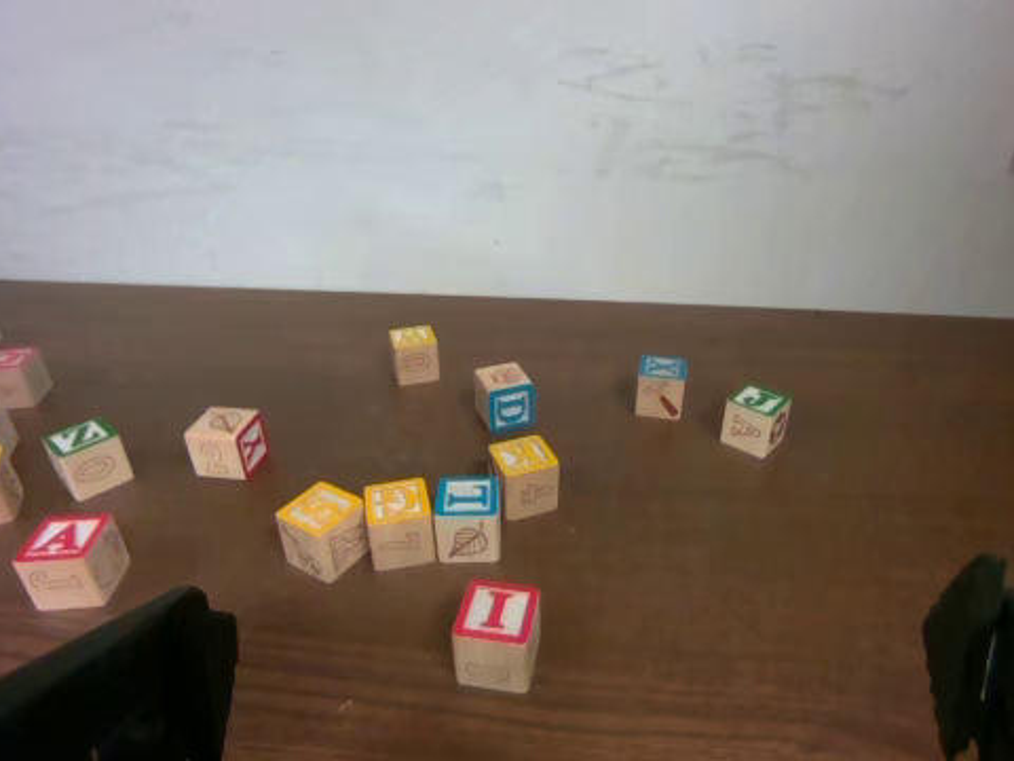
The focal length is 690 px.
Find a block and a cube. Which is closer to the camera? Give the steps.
Block: at (495, 637), depth ≈ 26.6 cm
Cube: at (320, 521), depth ≈ 32.0 cm
Compare the depths: 26.6 < 32.0
Answer: block
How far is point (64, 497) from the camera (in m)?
0.378
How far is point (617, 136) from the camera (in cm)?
55.6
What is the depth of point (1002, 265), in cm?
58.7
